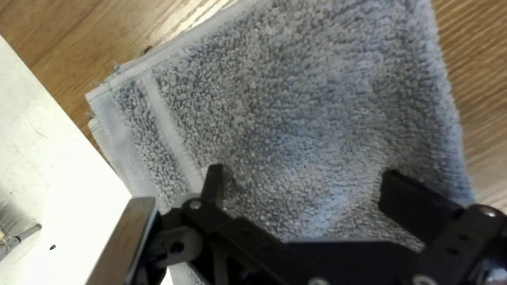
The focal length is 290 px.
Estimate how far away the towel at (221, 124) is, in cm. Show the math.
Actual size ≈ 21.0 cm
Edges: (90, 124), (459, 124)
Apparent size = 459 - 90 = 369 px
Distance from the camera = focal length × actual size / apparent size = 290 × 21.0 / 369 = 16.5 cm
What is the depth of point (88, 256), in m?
1.20
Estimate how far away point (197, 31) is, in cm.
15.9
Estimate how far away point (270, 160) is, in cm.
16.5
